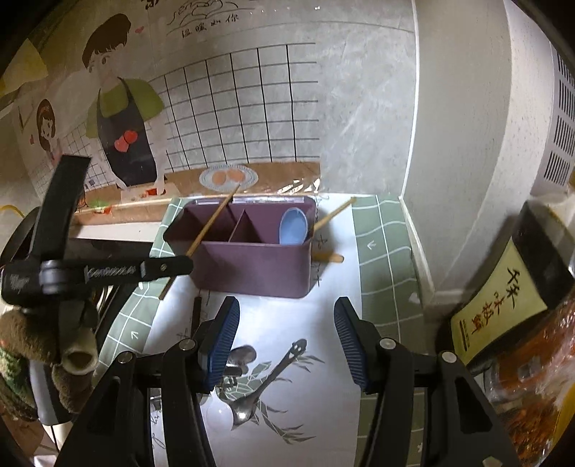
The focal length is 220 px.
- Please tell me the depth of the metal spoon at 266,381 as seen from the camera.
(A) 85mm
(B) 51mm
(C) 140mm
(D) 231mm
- (D) 231mm
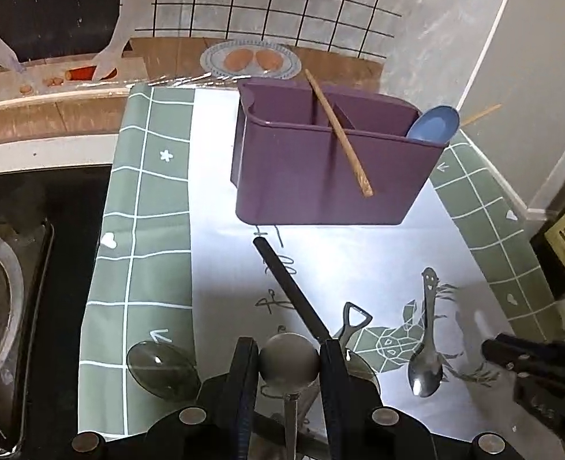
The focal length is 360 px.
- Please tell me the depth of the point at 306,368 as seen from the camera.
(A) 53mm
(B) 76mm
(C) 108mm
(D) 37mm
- (C) 108mm
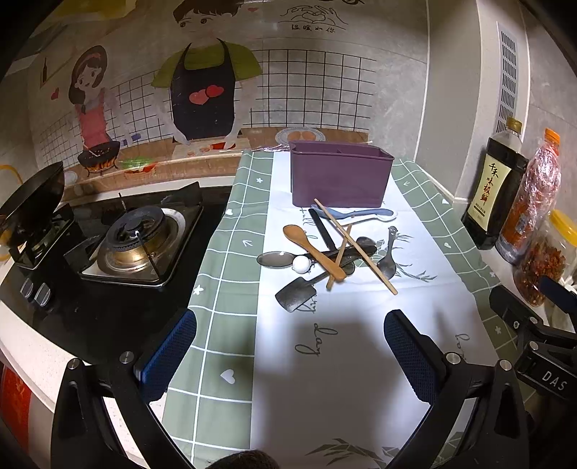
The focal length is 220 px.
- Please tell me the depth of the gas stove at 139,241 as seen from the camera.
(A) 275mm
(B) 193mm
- (A) 275mm
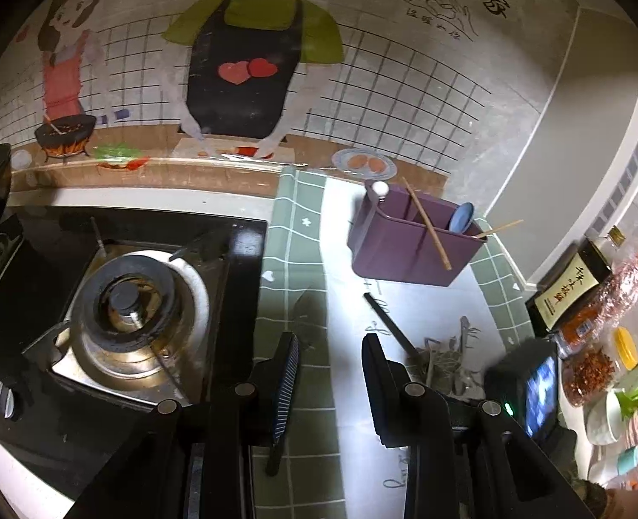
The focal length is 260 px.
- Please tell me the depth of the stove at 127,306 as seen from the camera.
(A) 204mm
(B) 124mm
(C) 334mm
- (A) 204mm
